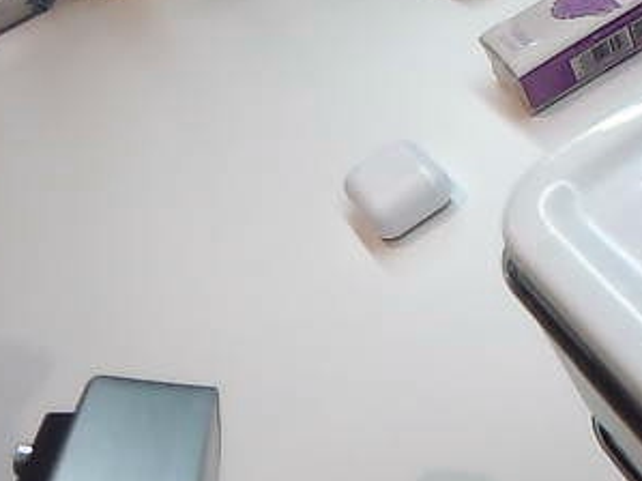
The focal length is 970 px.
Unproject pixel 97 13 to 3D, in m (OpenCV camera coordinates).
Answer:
(-0.197, -0.202, 0.895)

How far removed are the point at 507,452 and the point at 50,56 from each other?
2.153ft

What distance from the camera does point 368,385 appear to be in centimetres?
39.0

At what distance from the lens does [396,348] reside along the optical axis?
397 millimetres

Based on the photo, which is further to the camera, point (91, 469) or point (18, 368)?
point (18, 368)

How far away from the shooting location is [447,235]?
43.1 cm

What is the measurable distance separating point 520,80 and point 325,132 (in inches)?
5.40

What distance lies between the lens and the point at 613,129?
17.2 centimetres

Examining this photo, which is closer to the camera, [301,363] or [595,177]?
[595,177]

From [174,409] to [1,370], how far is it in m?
0.403

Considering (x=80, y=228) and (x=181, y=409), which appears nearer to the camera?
(x=181, y=409)

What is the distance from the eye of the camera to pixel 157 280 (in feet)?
1.716

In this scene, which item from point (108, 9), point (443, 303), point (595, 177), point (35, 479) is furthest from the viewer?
point (108, 9)

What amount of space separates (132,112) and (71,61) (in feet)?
0.542

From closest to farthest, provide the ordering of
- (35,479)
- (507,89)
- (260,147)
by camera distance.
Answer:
1. (35,479)
2. (507,89)
3. (260,147)

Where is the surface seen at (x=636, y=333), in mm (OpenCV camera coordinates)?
(46, 14, 139)

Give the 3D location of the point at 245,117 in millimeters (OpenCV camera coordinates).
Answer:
(-46, -76, 611)

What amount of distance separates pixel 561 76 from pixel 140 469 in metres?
0.353

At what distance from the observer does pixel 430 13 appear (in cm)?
59.0

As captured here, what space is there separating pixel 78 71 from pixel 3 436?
396mm

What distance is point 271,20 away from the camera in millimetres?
702

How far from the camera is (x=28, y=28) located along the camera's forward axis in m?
0.961

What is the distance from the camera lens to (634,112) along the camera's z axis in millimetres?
173
